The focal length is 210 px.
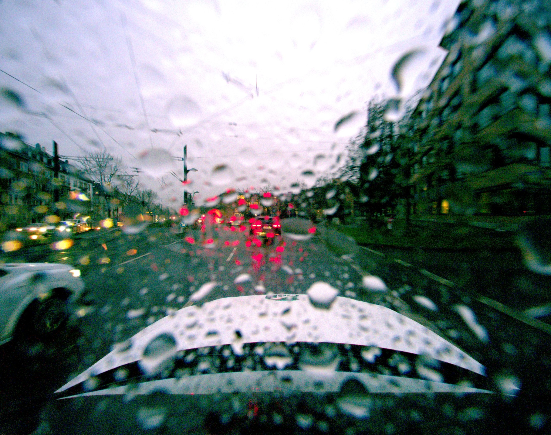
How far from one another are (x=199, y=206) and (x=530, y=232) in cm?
2423

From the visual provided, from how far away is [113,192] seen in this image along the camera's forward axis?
30416mm

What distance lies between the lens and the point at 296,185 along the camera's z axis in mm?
25707

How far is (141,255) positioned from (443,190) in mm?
30851

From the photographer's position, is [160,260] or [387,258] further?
[160,260]

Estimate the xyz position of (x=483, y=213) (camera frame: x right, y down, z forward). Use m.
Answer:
(16.93, -0.21, 17.11)

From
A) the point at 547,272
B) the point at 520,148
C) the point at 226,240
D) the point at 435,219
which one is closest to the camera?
the point at 547,272

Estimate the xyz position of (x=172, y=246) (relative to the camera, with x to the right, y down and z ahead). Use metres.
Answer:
(-9.48, 2.62, 18.32)

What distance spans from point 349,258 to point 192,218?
631 inches

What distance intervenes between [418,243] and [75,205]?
86.2 ft

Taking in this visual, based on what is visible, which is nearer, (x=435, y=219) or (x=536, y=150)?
(x=536, y=150)

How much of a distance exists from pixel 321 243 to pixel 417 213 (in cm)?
3148

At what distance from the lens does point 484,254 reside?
7561 mm

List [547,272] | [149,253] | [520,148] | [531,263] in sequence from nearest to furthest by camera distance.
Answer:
[547,272] → [531,263] → [149,253] → [520,148]

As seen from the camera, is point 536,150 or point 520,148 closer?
point 520,148

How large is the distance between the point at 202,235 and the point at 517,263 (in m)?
19.4

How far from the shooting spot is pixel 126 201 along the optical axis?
38792mm

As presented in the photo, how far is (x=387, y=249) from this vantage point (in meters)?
8.94

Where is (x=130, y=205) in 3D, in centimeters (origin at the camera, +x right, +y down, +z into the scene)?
(-2861, -209, 3957)

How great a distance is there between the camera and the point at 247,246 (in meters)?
11.2

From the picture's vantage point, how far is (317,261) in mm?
6776

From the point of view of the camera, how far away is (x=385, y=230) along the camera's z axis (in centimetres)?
1683

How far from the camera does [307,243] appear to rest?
1182 centimetres
